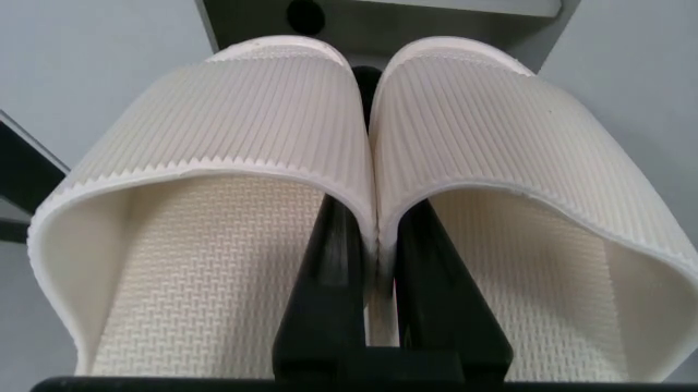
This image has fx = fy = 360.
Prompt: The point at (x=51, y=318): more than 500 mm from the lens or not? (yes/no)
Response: yes

